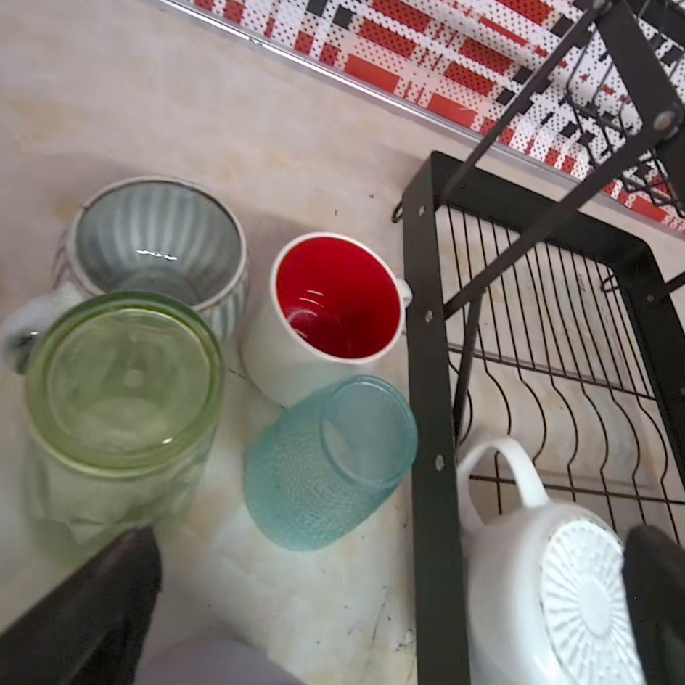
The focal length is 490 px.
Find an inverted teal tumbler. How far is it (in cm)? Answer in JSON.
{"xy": [323, 464], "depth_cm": 22.4}
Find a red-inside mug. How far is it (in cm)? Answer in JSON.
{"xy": [334, 299], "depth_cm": 34.0}
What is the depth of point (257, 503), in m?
0.272
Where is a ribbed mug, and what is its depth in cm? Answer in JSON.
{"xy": [159, 239], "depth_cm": 29.4}
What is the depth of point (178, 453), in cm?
15.9
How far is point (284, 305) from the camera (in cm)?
32.9
